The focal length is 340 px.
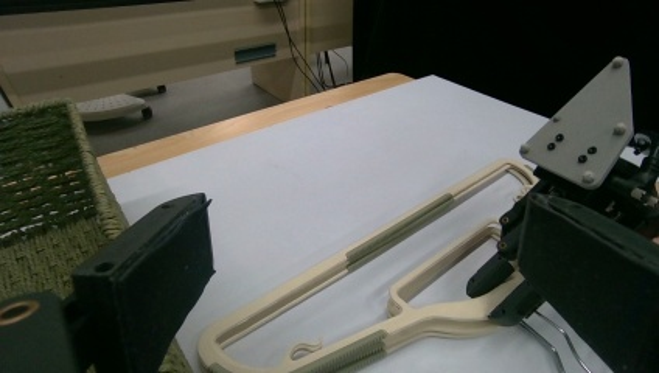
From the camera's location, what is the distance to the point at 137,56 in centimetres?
127.4

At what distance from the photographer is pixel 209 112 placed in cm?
184.3

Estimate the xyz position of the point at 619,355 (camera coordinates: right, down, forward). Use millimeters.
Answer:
(57, 33, 66)

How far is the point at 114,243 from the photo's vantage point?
0.066 metres

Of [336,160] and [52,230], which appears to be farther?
[336,160]

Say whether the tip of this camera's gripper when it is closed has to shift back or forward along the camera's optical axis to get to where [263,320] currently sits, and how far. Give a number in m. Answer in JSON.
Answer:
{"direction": "forward", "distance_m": 0.148}

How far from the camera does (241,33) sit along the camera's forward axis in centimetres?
146.7

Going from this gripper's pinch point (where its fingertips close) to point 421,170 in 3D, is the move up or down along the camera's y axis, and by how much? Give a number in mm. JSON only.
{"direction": "up", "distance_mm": 28}

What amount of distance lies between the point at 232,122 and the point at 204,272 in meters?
0.501

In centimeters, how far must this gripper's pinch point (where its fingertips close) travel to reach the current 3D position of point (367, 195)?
27.6

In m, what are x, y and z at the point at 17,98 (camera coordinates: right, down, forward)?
(-1.027, -0.290, 1.102)

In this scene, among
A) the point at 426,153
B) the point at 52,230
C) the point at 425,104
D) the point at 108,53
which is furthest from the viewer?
the point at 108,53

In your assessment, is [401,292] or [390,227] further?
[390,227]

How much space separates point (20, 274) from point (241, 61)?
142.6 centimetres

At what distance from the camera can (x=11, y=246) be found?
1.001 ft

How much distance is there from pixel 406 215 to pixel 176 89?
2096 mm

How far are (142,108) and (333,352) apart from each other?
1.861 m

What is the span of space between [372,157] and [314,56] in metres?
1.492

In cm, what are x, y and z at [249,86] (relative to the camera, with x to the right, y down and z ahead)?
(-51.5, -64.2, 215.3)

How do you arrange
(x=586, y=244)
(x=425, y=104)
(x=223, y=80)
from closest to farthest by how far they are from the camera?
(x=586, y=244)
(x=425, y=104)
(x=223, y=80)

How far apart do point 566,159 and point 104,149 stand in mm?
1775

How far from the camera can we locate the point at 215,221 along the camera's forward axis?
346 millimetres

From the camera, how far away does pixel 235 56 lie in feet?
4.962

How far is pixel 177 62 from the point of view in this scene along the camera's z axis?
138.0 centimetres

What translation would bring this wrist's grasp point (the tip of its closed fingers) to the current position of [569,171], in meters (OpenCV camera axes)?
(0.141, -0.017, 0.098)

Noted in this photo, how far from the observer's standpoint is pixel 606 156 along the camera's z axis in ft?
0.651

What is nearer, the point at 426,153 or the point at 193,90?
the point at 426,153
